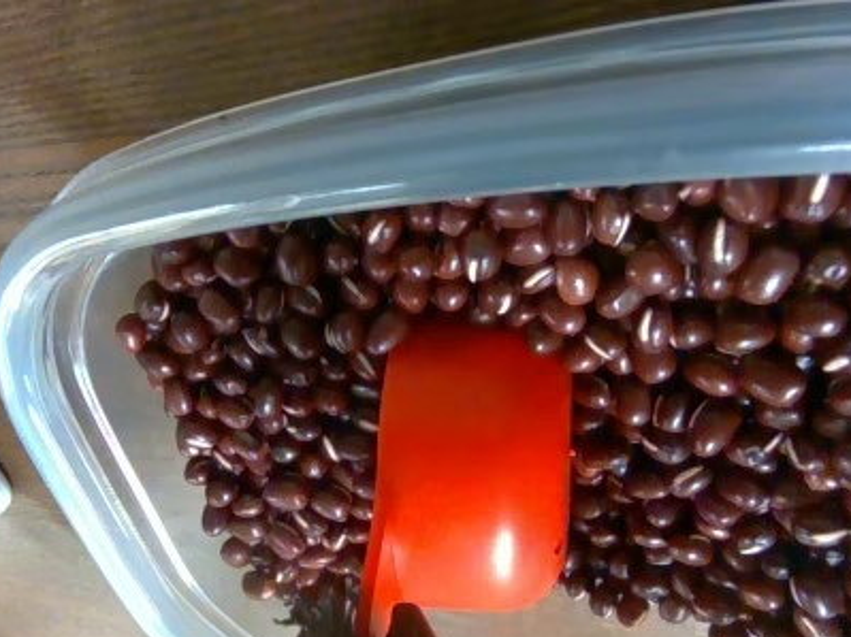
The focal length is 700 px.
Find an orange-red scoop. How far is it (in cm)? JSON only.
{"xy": [474, 437], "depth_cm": 10.0}
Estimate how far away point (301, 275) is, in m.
0.102
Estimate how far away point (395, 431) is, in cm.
10.3
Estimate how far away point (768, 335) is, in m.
0.088
